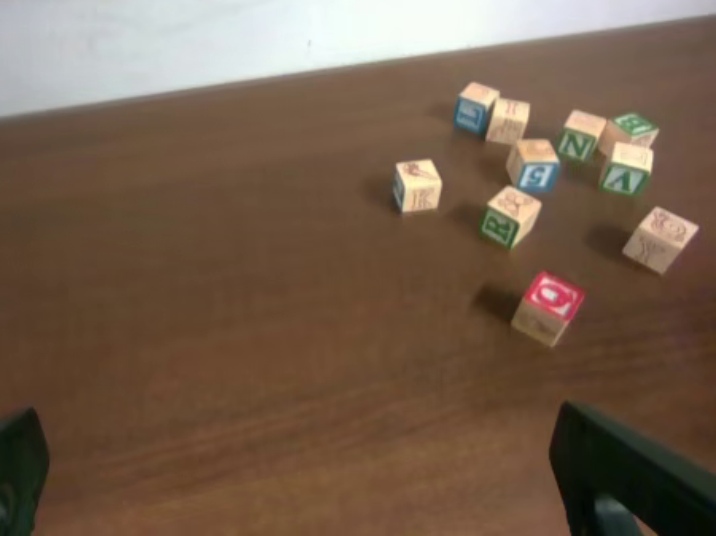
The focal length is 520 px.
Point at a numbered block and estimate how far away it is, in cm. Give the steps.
Pixel: (662, 234)
Endpoints: (643, 264), (676, 215)
Apparent size = sqrt((676 - 643)^2 + (264 - 215)^2) = 59 px
Real size ≈ 4.1 cm
Distance = focal length * real size / apparent size = 520 * 4.1 / 59 = 36.1 cm
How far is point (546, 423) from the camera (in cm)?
30.4
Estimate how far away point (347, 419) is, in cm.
31.1
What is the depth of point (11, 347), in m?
0.354
